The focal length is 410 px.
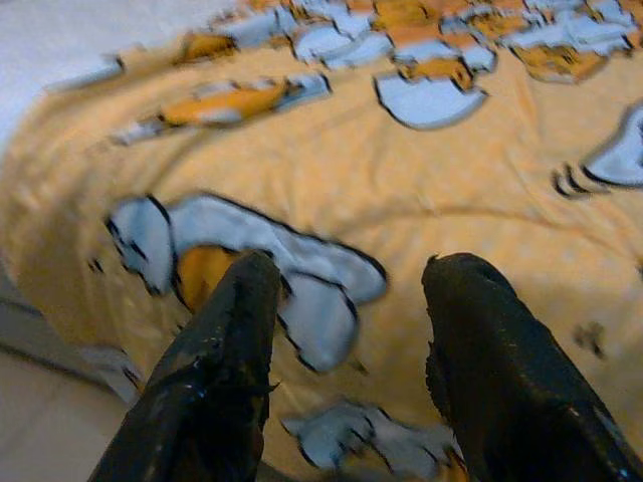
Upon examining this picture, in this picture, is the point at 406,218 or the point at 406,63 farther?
the point at 406,63

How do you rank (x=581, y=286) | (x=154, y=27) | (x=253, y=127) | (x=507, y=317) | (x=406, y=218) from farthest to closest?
(x=154, y=27) > (x=253, y=127) > (x=406, y=218) > (x=581, y=286) > (x=507, y=317)

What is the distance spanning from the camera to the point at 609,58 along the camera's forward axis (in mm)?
525

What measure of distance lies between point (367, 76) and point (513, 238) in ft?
0.972

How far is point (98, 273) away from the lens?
0.467m

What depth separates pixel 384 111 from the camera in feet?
1.494

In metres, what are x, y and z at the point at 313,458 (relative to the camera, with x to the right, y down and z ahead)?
(-0.010, 0.279, 0.519)

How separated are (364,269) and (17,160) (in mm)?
420

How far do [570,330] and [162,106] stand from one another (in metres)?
0.471

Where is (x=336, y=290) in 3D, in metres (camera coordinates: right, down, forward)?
(0.013, 0.047, 0.366)

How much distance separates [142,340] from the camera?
1.624ft

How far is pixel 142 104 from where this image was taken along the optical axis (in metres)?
0.490

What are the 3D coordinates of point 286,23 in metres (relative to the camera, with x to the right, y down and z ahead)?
(-0.060, -0.368, 0.698)

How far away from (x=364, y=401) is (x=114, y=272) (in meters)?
0.309

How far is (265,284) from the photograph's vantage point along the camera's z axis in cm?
8.8

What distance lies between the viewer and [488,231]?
13.19 inches

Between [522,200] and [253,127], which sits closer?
[522,200]

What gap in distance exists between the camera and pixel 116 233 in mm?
435

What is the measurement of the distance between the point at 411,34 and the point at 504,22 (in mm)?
171

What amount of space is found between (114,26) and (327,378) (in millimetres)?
832

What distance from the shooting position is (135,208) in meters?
0.421

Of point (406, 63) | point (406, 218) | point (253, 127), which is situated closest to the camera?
point (406, 218)

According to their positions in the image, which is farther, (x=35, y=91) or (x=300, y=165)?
(x=35, y=91)
